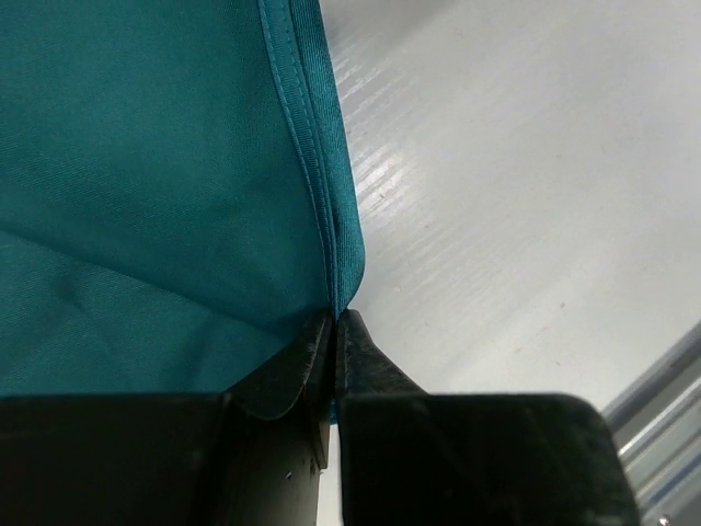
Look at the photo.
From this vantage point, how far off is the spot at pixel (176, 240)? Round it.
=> roughly 14 centimetres
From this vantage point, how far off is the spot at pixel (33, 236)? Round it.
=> roughly 12 centimetres
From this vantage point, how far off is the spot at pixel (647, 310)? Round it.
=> roughly 22 centimetres
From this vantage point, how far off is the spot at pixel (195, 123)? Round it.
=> roughly 13 centimetres
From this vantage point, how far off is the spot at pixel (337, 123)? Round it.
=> roughly 14 centimetres
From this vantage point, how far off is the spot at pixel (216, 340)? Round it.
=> roughly 15 centimetres
